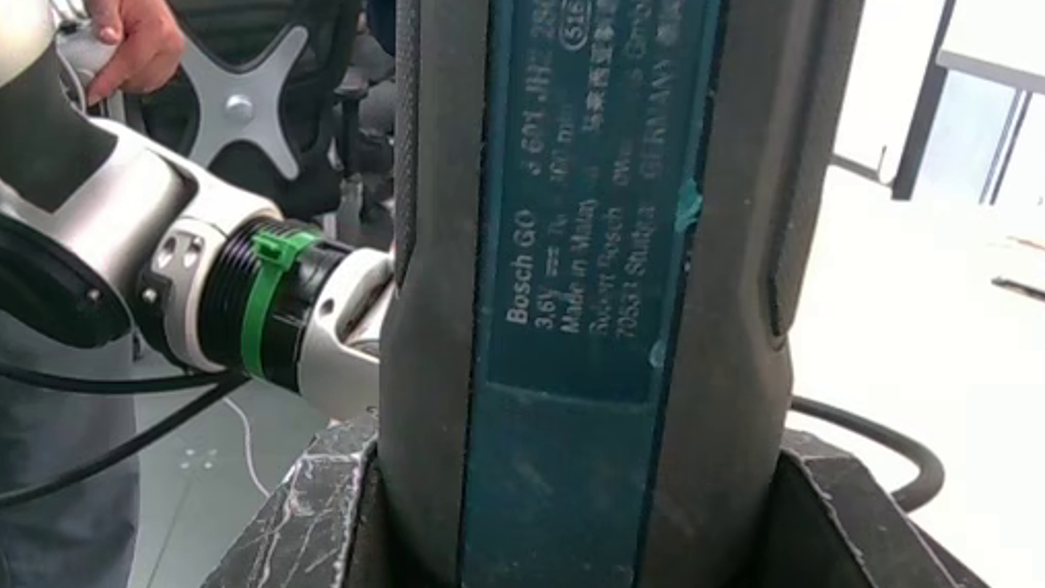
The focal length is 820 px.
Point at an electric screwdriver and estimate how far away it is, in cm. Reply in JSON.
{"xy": [631, 25], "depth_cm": 5.6}
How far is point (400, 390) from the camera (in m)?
0.069
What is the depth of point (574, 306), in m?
0.061
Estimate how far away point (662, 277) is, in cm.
6.0
